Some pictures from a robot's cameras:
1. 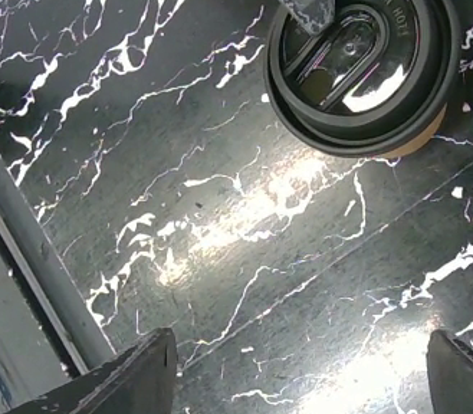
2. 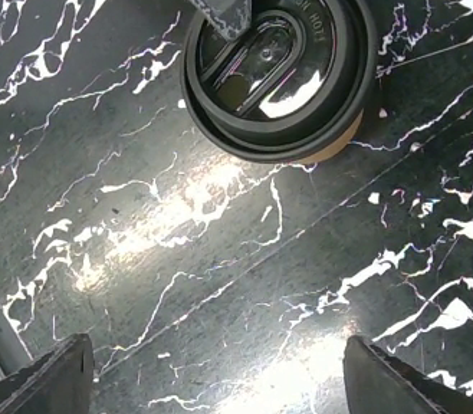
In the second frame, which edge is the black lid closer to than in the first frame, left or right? left
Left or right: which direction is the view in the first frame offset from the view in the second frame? left
